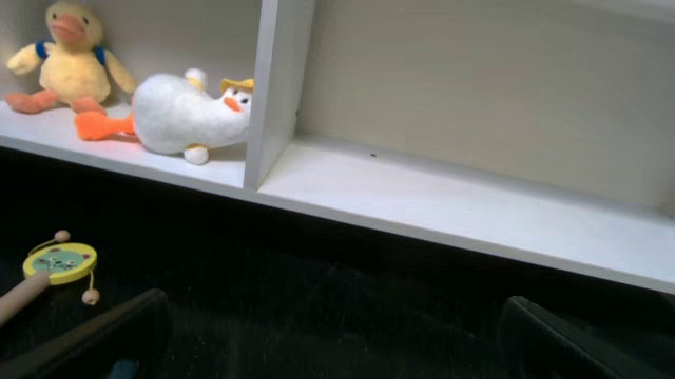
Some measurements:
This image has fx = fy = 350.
is the plush duck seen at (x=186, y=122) to the right of the robot's gripper? Write 1 for yes and 0 for no. 0
When the rattle is moved to the plush duck, does it go right or left in the photo? right
Does a forward move of 200 mm take the gripper's fingertips past the rattle? Write 1 for yes and 0 for no. 1
Would the fingertips go beyond being level with the plush duck if the gripper moved 100 mm the way it points? Write 1 for yes and 0 for no. 0
To reach the plush duck, which vertical direction in the picture must the rattle travel? up
